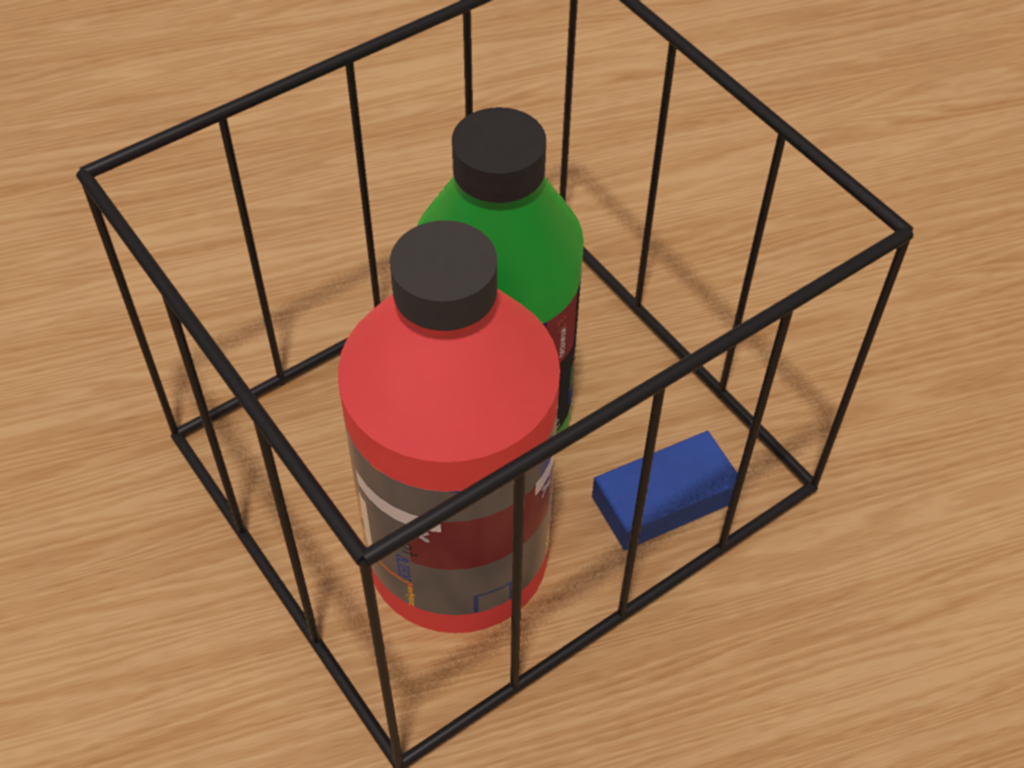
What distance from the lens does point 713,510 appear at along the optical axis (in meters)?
0.51

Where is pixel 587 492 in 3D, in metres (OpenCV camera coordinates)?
(0.030, 0.043, 0.513)

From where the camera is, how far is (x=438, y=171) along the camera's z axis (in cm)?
61.7

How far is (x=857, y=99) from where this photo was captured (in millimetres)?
649

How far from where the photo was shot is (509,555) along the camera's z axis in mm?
442

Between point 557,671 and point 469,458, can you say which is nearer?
point 469,458

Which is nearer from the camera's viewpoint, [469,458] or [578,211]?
[469,458]

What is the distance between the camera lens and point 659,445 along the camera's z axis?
20.72 inches

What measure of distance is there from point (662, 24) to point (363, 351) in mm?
160

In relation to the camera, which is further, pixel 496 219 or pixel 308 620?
pixel 308 620

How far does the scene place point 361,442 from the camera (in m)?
0.40

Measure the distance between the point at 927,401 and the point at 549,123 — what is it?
226 millimetres

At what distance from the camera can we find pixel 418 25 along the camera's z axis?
1.469ft

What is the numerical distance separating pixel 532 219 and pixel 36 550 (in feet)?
0.76

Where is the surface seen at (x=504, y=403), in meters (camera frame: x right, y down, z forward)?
(-0.002, 0.006, 0.383)

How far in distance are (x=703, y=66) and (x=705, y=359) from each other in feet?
0.41

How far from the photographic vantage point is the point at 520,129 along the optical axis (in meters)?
0.41
